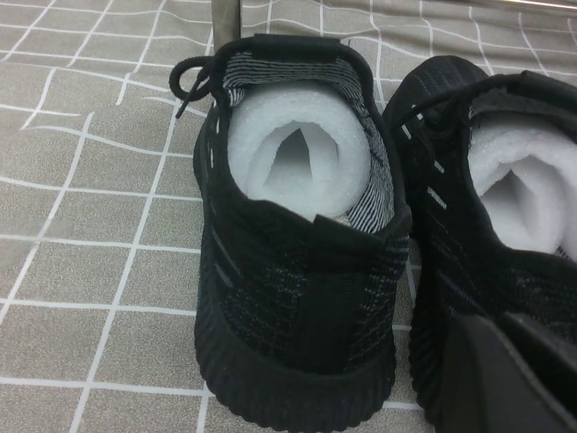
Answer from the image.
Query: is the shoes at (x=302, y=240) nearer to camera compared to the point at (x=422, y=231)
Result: yep
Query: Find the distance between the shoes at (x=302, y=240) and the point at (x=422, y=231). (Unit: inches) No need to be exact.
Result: 4 in
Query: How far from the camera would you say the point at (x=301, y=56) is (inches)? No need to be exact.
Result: 9 in
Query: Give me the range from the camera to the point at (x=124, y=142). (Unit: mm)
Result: 340 mm
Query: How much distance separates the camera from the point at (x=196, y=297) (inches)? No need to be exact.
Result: 10 in
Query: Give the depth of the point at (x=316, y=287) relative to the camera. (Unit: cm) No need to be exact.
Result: 18 cm
